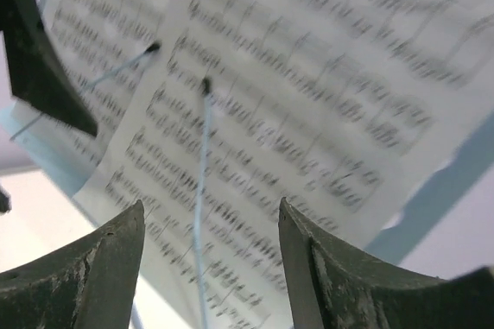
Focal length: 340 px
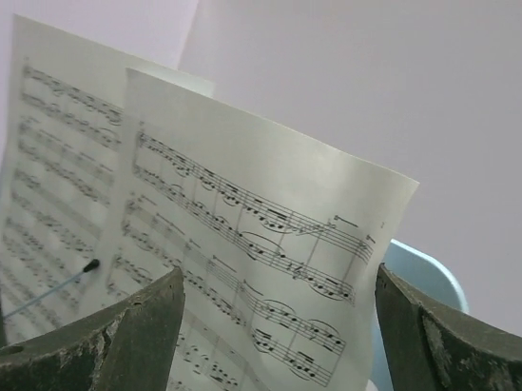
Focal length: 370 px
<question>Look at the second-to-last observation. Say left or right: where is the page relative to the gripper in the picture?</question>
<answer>Right</answer>
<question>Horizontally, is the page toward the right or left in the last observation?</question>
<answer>Left</answer>
